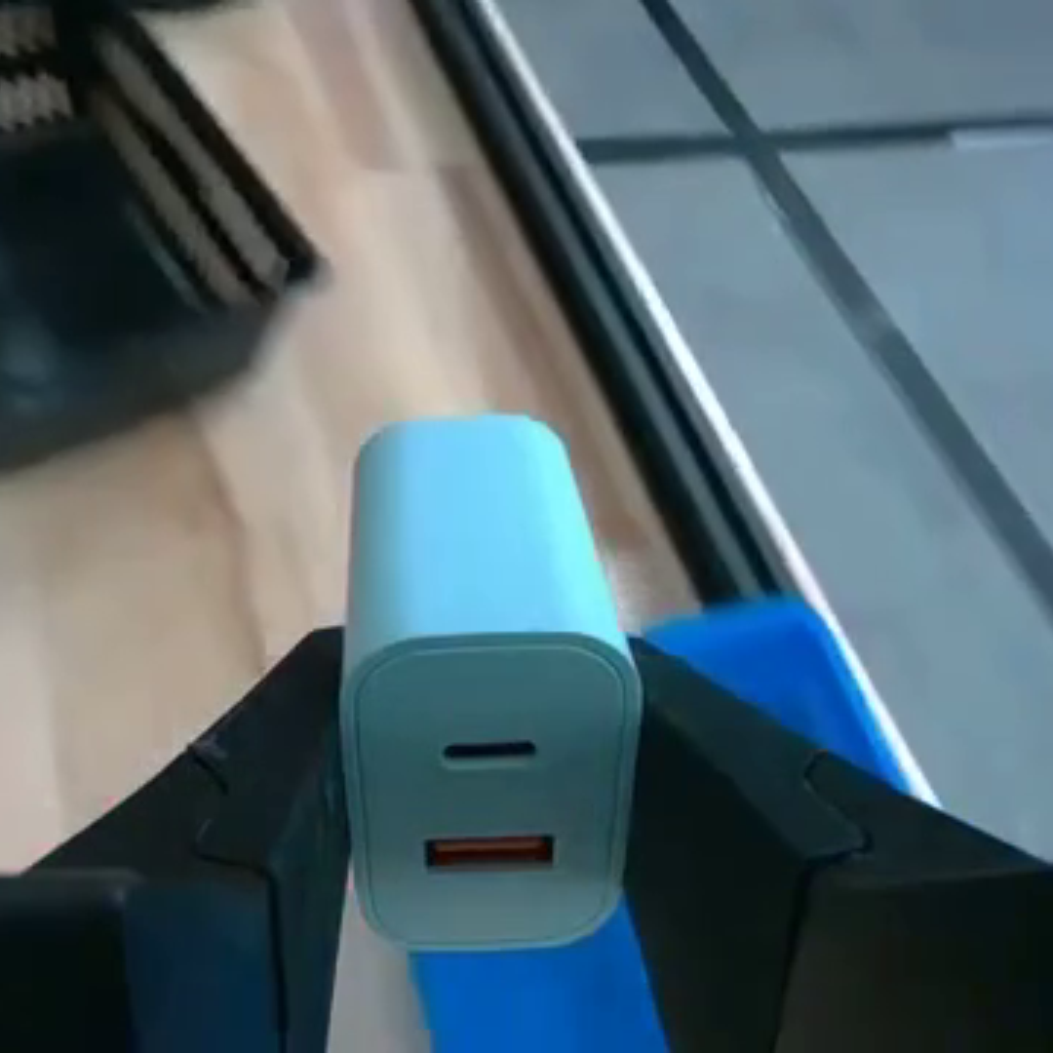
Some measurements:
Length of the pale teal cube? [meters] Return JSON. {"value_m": 0.057}
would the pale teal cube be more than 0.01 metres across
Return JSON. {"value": true}
